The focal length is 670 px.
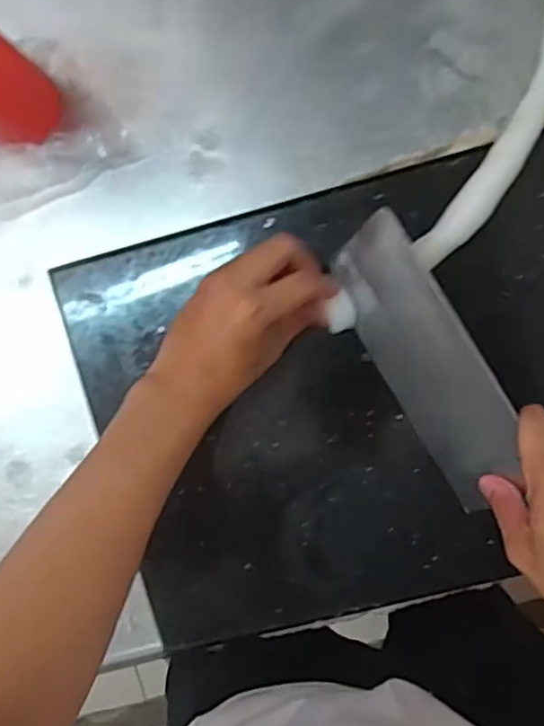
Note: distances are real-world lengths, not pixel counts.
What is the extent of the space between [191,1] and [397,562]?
45.2cm

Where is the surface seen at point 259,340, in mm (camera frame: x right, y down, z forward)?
(-7, -12, 428)

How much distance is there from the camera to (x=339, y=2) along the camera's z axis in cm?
51.2

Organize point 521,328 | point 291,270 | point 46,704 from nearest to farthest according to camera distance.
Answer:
point 46,704 → point 291,270 → point 521,328

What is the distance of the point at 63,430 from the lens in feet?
1.785

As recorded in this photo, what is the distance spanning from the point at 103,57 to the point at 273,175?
0.156m

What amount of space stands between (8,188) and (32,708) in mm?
351

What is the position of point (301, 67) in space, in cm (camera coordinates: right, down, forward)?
(2.3, -21.9, 51.7)

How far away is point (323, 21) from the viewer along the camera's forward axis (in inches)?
20.26

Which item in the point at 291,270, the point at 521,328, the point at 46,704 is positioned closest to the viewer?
the point at 46,704

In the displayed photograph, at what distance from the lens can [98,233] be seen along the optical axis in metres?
0.532

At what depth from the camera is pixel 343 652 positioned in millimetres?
708

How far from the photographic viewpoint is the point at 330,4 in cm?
51.3

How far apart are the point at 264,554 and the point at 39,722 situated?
8.51 inches

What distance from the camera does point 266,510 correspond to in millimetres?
510

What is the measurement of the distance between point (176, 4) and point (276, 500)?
0.382 meters

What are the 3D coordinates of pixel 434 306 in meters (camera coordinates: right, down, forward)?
(0.103, -0.034, 0.422)

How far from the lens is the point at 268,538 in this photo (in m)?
0.511

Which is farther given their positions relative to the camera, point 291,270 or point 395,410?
point 395,410

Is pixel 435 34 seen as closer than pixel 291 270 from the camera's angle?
No

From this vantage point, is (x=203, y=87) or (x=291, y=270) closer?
(x=291, y=270)

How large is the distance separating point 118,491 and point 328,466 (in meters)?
0.174

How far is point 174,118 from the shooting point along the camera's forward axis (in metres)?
0.522
